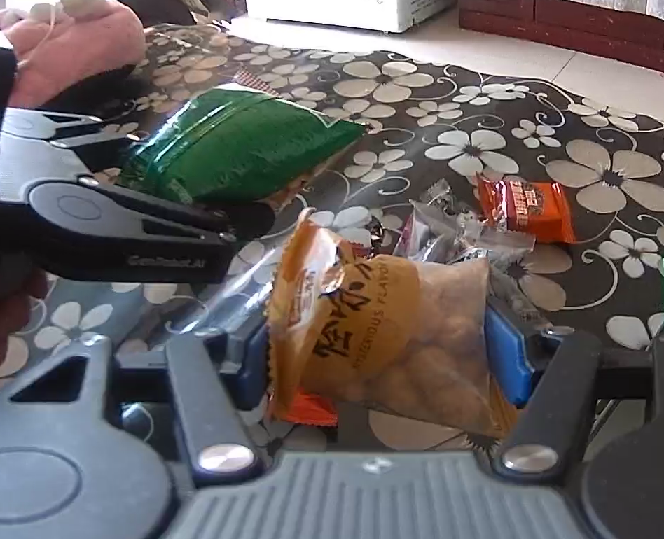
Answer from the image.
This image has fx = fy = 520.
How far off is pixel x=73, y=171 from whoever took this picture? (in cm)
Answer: I'd say 20.1 cm.
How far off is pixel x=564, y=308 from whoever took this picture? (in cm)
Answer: I'd say 27.6 cm.
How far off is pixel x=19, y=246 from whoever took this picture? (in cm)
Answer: I'd say 16.3 cm.
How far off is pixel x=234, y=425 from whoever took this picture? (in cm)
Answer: I'd say 6.8 cm.
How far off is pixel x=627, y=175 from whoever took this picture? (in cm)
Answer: I'd say 35.7 cm.
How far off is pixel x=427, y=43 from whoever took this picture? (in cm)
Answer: I'd say 175.0 cm.
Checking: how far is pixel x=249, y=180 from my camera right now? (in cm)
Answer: Its depth is about 25.0 cm.
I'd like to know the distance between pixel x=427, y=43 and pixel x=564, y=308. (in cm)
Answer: Around 171.3 cm, point to point.
